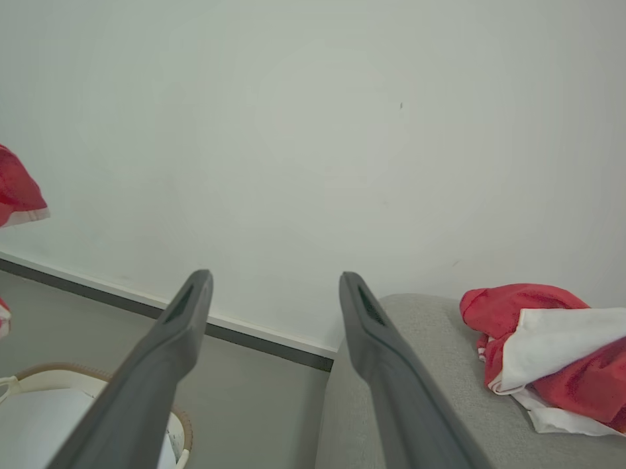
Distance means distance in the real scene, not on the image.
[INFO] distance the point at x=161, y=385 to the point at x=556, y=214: 68cm
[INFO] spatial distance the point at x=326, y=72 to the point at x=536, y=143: 36cm
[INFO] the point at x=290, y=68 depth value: 56cm
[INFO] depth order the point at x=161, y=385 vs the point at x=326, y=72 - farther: the point at x=326, y=72
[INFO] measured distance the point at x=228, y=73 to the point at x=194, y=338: 60cm
